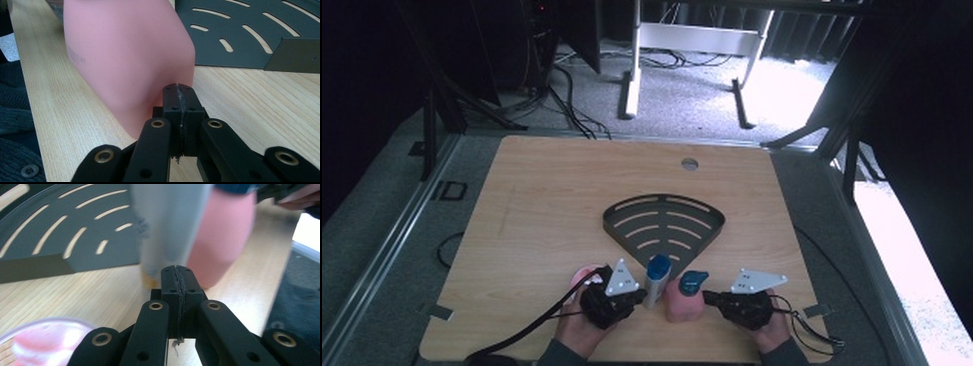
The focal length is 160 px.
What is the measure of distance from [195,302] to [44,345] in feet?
0.31

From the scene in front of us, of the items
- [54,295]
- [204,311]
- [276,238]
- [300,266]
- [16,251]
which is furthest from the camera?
[300,266]

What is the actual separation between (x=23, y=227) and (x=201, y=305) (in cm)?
27.5

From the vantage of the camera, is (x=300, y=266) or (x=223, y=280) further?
(x=300, y=266)

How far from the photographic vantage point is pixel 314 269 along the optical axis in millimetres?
974

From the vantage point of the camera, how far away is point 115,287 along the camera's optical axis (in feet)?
0.64

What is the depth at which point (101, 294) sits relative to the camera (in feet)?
0.62

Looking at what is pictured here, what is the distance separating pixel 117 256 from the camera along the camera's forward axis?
0.21 meters

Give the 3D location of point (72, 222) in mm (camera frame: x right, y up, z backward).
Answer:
(-129, 78, -240)

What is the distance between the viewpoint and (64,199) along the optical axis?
0.26 m

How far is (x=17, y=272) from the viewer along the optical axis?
0.18 meters

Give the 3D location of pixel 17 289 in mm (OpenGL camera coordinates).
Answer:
(-163, -17, -186)

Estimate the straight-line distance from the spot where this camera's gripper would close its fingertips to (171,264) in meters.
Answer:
0.01

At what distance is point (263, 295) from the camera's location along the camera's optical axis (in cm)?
19.9

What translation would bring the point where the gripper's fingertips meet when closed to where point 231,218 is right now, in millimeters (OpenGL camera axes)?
(40, 47, 0)

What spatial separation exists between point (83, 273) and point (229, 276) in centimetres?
18.3

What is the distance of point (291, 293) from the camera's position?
0.789 ft

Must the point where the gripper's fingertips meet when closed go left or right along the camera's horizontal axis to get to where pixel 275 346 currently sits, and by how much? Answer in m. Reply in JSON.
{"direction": "right", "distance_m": 0.028}

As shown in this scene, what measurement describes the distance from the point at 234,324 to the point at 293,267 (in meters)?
1.20

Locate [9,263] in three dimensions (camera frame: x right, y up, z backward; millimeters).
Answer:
(-150, 12, -162)

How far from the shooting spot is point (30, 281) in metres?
0.19

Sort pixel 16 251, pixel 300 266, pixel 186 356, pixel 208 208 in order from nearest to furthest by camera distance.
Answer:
pixel 208 208 → pixel 186 356 → pixel 16 251 → pixel 300 266

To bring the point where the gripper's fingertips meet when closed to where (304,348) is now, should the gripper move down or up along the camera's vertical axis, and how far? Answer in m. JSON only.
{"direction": "down", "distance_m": 0.016}

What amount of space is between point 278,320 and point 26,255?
0.33 meters

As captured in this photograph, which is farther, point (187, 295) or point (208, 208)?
point (208, 208)

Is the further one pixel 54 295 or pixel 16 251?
pixel 16 251

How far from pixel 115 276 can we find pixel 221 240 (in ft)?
0.43
